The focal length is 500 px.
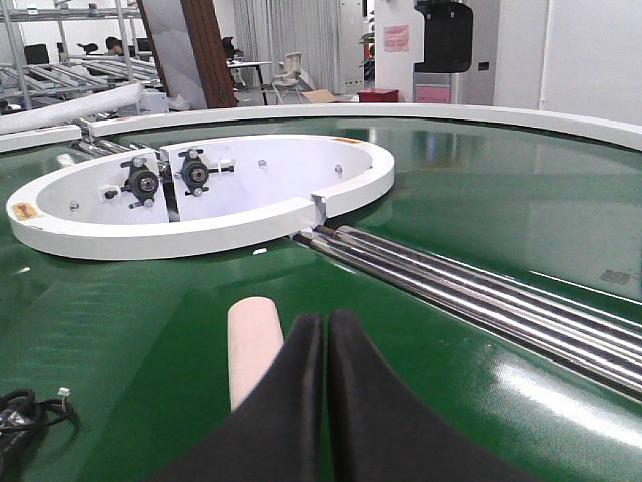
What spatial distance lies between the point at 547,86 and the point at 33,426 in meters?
3.706

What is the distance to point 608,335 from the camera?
423 mm

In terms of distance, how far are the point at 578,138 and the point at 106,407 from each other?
112.3 cm

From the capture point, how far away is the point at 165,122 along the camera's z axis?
159.3 centimetres

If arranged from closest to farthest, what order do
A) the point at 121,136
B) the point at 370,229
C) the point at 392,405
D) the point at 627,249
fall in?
the point at 392,405, the point at 627,249, the point at 370,229, the point at 121,136

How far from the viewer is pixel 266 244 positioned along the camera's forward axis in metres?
0.649

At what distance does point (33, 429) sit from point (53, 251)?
341mm

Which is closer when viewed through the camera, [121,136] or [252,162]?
[252,162]

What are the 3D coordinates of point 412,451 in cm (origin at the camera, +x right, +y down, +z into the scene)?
(1.2, 2.9, 6.3)

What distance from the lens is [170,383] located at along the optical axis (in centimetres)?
39.7

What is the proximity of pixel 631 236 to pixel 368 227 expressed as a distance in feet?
1.077

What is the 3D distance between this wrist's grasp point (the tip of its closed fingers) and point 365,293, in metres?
0.398

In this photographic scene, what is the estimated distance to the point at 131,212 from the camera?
3.379 feet

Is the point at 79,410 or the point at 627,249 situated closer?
the point at 79,410

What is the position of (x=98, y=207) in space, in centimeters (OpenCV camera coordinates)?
(-42.8, -3.3, 95.7)

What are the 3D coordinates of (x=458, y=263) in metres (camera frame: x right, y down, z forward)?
(0.160, 0.046, 0.575)

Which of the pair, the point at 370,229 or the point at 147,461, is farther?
the point at 370,229

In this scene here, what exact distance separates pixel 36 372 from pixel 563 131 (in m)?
1.185

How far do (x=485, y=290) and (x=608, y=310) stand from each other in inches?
4.30

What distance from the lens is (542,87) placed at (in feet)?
11.291

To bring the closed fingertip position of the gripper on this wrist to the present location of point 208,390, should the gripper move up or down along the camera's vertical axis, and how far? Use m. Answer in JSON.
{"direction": "down", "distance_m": 0.099}

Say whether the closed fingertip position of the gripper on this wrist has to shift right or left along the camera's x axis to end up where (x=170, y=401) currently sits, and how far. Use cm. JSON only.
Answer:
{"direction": "left", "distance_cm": 11.4}

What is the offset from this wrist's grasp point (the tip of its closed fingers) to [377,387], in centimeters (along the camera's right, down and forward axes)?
(0.9, -0.3, -3.8)

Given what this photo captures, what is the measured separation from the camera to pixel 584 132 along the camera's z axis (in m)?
1.151

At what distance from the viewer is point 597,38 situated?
10.238ft

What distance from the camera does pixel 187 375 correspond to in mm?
405

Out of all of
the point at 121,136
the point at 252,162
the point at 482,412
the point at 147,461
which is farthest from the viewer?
the point at 121,136
